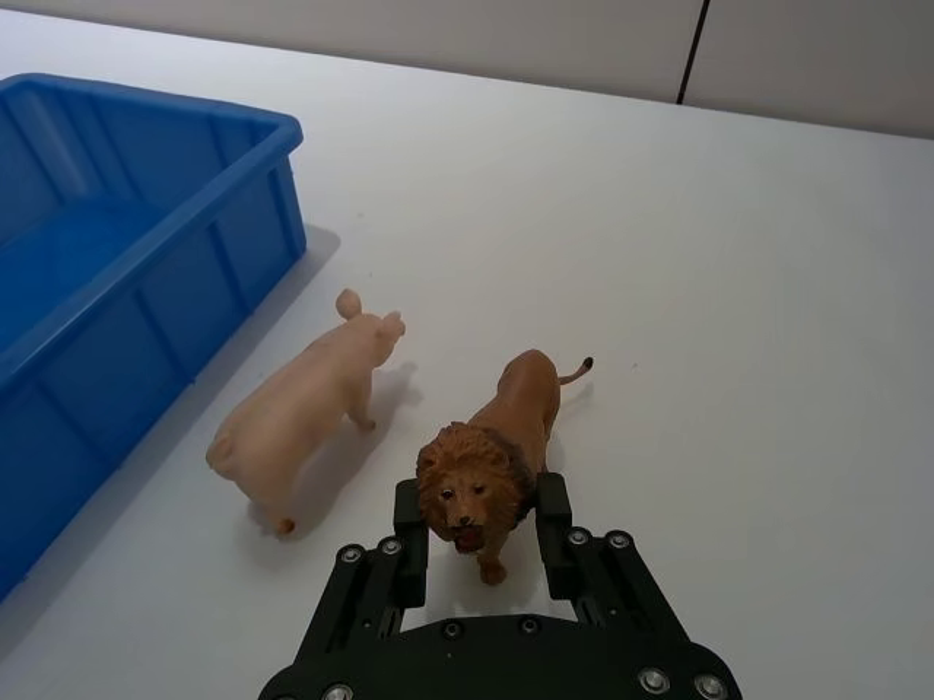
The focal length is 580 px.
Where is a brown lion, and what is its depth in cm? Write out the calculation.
Position in the image: (504, 436)
Edges: (440, 431), (540, 472)
Span in pixels = sqrt((540 - 440)**2 + (472 - 431)**2) = 108 px
Actual span ~ 3.1 cm
Depth = focal length * actual span / span in pixels = 580 * 3.1 / 108 = 16.6 cm
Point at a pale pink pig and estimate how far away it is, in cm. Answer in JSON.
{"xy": [298, 414], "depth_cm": 18.9}
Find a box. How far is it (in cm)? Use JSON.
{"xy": [162, 108], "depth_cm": 29.2}
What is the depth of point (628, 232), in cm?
33.3
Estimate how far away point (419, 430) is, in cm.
24.0
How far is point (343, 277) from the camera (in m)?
0.31
